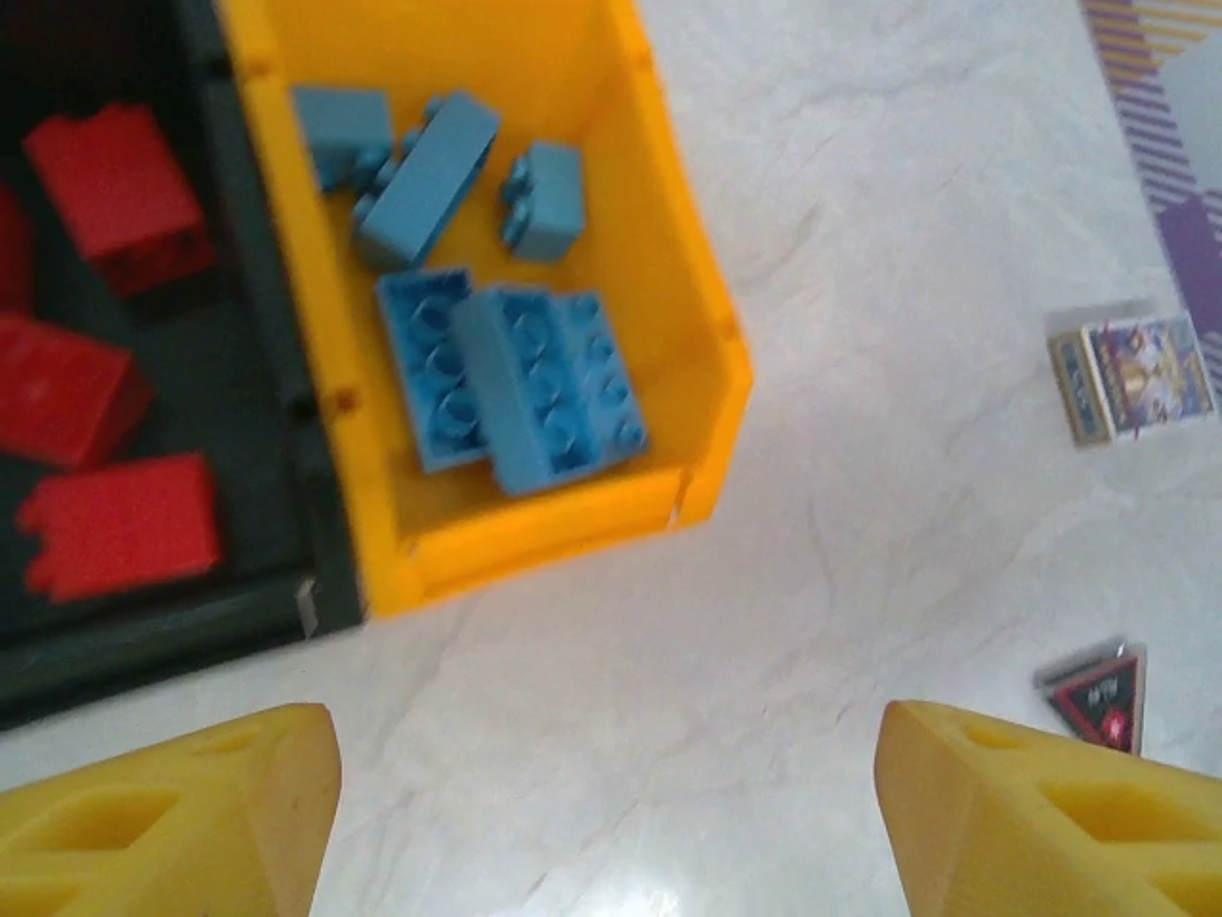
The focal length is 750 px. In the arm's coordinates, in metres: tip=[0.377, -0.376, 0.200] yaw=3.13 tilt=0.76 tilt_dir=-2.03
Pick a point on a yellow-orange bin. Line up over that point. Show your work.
Yellow-orange bin: at (554, 526)
Where the gripper would land: (404, 673)
Offset right in the picture ≈ 0.037 m
Offset up in the picture ≈ 0.045 m
Picture right, in the arm's axes = (cos(yaw), sin(yaw)) = (cos(3.13), sin(3.13)) = (-1.000, 0.012)
Picture up, in the arm's axes = (-sin(yaw), cos(yaw)) = (-0.012, -1.000)
Move = offset right · picture right + offset up · picture up = 0.037 · (-1.000, 0.012) + 0.045 · (-0.012, -1.000) = (-0.038, -0.045) m
Target = tip + move = (0.377, -0.376) + (-0.038, -0.045) = (0.339, -0.421) m
Length of the move = √((-0.038)² + (-0.045)²) = 0.059 m
Lined up before moving (within 0.02 m)? 0.059 ≥ 0.02, so no
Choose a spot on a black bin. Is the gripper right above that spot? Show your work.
Black bin: at (191, 631)
Where the gripper would land: (404, 673)
Offset right in the picture ≈ -0.060 m
Offset up in the picture ≈ 0.014 m
Picture right, in the arm's axes = (cos(yaw), sin(yaw)) = (cos(3.13), sin(3.13)) = (-1.000, 0.012)
Picture up, in the arm's axes = (-sin(yaw), cos(yaw)) = (-0.012, -1.000)
Move = offset right · picture right + offset up · picture up = -0.060 · (-1.000, 0.012) + 0.014 · (-0.012, -1.000) = (0.060, -0.015) m
Target = tip + move = (0.377, -0.376) + (0.060, -0.015) = (0.437, -0.391) m
Length of the move = √(0.060² + (-0.015)²) = 0.062 m
Lined up (within 0.02 m)? 0.062 ≥ 0.02, so no
